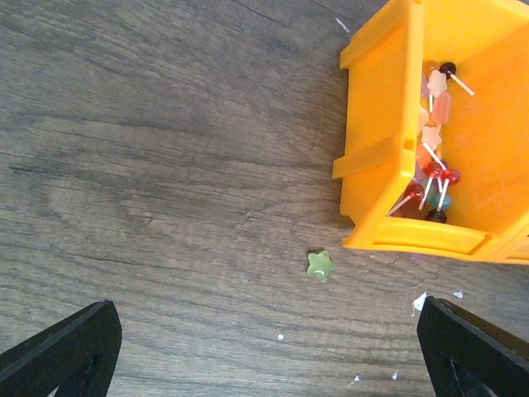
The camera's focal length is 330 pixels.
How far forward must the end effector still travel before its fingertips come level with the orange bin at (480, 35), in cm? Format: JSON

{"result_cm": 20.4}

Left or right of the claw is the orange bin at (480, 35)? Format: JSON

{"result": "right"}

